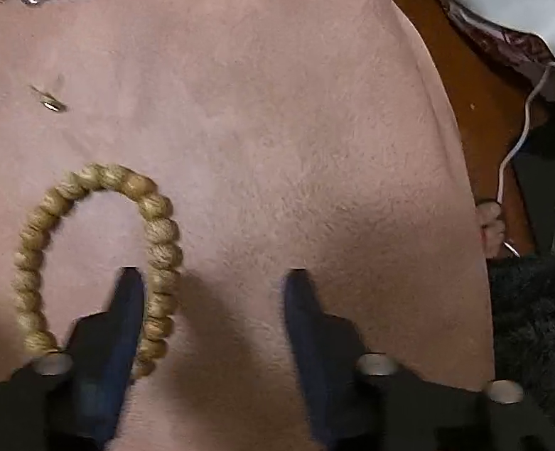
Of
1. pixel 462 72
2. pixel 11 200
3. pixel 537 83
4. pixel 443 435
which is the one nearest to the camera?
pixel 443 435

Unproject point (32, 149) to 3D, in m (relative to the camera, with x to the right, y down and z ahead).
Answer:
(-0.094, -0.028, 0.148)

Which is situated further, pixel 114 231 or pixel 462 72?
pixel 462 72

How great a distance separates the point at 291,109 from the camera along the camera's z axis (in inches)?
5.92

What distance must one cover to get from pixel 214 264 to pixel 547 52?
48.8 cm

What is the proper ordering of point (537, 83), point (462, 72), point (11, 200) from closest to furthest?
point (11, 200) → point (537, 83) → point (462, 72)

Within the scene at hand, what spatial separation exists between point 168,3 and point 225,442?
17.0 centimetres

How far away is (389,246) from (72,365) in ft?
0.367

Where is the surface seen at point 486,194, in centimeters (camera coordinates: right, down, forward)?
(30.9, -3.7, 59.4)

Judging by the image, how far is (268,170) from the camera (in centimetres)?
15.1

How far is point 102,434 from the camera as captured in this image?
6.9 centimetres

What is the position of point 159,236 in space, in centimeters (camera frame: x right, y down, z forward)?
(-4.1, 0.4, 15.0)

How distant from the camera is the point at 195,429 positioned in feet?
0.501

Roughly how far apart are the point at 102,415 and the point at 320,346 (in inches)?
1.82

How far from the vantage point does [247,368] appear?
153mm

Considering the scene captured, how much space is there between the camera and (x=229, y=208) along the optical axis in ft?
0.495

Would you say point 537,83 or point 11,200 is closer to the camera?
point 11,200

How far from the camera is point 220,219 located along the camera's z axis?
151mm

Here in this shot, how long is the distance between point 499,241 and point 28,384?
25.17 inches

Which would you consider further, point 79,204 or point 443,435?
point 79,204

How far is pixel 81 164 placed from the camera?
0.149 m

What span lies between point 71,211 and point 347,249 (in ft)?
0.331

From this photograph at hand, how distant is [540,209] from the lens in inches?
22.76
